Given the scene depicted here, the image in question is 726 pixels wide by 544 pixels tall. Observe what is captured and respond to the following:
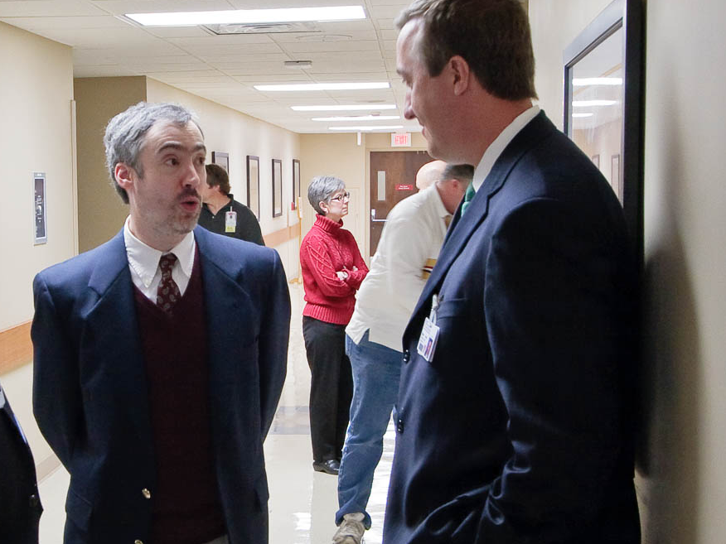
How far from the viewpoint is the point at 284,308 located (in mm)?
2506

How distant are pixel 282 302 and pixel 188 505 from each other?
1.67ft

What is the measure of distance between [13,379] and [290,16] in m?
2.75

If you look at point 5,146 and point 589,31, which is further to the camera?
point 5,146

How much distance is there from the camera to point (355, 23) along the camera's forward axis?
683 centimetres

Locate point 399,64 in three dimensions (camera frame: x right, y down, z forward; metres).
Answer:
(0.06, -0.37, 2.02)

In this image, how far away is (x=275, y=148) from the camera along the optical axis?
18.4 meters

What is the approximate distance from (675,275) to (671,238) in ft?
0.25

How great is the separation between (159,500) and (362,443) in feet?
10.0

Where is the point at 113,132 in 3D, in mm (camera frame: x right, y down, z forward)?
(-546, -307, 2367)

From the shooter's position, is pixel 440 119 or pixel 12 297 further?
pixel 12 297

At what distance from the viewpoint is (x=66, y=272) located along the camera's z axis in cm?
224

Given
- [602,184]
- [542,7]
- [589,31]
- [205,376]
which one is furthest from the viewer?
[542,7]

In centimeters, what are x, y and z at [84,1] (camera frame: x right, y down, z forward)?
(-145, -141, 564)

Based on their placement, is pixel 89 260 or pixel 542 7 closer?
pixel 89 260

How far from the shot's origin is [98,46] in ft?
24.9

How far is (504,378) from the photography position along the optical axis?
5.29ft

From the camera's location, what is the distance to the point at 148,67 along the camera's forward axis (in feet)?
29.2

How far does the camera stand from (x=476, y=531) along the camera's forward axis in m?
1.65

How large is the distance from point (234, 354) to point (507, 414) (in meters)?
0.74

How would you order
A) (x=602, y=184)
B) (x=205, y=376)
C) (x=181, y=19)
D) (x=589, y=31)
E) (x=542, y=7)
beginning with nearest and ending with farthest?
(x=602, y=184)
(x=205, y=376)
(x=589, y=31)
(x=542, y=7)
(x=181, y=19)

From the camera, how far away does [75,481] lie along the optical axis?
2.21m

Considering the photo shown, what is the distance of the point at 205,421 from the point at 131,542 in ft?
0.94
